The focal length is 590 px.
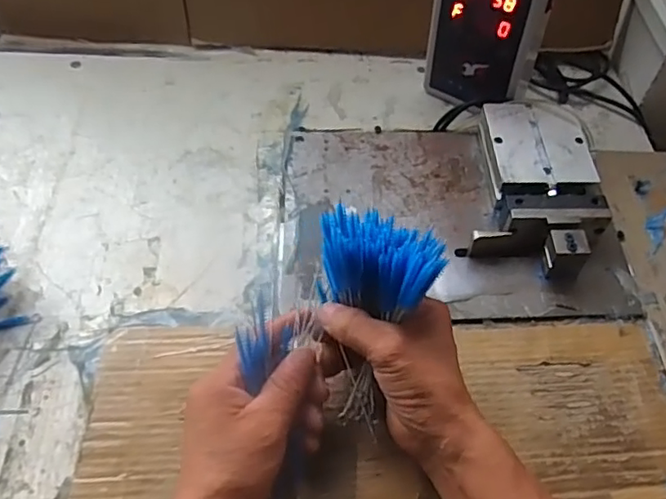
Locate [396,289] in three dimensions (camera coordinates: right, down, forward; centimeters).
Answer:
(4.3, 2.6, 38.4)

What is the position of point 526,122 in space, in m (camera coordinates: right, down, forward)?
(0.197, -0.129, 0.572)

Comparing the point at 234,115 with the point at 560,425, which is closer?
the point at 560,425

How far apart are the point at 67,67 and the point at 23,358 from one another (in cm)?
36.8

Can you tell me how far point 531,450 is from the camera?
43.4 centimetres

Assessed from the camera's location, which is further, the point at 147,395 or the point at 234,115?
the point at 234,115

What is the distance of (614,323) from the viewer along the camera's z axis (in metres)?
0.487

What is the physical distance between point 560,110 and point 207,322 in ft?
1.310

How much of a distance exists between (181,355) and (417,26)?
474mm

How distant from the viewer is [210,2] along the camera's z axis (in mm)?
702

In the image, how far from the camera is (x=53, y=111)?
665 millimetres

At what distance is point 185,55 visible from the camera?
0.720 m

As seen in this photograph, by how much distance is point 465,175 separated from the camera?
586mm

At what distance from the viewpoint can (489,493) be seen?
0.358 meters

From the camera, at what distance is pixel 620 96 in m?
0.666

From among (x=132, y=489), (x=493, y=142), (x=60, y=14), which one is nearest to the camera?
(x=132, y=489)

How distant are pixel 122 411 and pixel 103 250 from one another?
0.158 metres

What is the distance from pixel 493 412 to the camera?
0.448 meters

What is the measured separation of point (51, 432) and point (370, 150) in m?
0.365

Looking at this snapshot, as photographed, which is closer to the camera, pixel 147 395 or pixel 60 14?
pixel 147 395

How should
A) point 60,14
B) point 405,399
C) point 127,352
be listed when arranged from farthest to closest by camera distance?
point 60,14, point 127,352, point 405,399

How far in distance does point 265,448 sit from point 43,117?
0.471 metres

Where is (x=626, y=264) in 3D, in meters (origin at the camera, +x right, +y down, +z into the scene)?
(0.277, 0.014, 0.523)
